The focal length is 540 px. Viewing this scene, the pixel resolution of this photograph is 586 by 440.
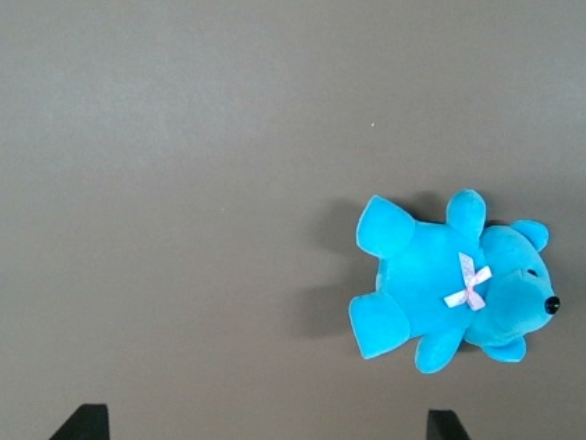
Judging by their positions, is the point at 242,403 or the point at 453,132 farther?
the point at 242,403

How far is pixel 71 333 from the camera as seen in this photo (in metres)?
0.580

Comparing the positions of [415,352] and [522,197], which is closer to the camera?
[522,197]

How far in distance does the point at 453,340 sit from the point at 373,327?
81 millimetres

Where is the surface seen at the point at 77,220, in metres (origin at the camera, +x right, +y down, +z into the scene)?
(-0.223, 0.001, 0.561)

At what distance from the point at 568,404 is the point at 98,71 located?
58.8 cm

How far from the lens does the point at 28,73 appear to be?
1.780 feet

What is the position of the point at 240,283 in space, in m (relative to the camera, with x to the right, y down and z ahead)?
(-0.055, 0.066, 0.561)

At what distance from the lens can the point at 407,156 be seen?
20.76 inches

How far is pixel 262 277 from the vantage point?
1.831 feet

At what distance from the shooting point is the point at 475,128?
0.519 metres

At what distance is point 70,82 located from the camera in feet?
1.776

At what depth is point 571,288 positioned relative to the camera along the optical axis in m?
0.537

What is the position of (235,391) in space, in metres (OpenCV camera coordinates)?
(-0.062, 0.186, 0.579)

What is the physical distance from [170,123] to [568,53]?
38.7 cm

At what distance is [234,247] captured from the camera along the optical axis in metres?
0.555

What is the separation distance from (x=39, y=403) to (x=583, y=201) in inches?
24.15

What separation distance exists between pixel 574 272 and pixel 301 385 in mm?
302

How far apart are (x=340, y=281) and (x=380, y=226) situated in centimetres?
8.3

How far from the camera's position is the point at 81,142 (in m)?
0.549
